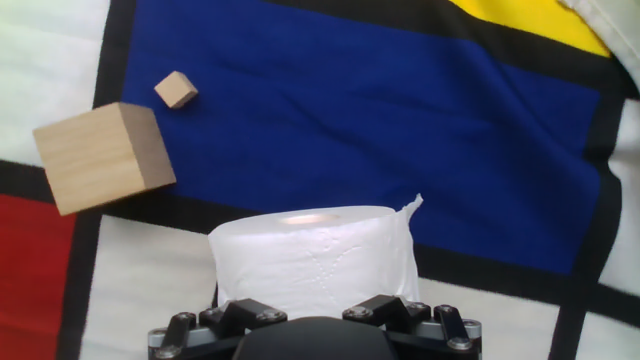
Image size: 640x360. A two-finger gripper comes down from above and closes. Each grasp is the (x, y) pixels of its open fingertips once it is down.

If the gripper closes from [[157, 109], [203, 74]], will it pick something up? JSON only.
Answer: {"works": false, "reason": "blocked"}

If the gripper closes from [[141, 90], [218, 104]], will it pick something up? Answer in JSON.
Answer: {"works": false, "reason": "blocked"}

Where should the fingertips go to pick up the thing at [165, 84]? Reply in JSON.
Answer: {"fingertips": [[165, 74], [195, 108]]}

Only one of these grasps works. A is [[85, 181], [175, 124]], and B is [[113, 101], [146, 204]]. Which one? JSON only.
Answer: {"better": "B", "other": "finger_hits_object"}

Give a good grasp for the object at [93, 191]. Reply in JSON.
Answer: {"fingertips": [[91, 103], [130, 214]]}

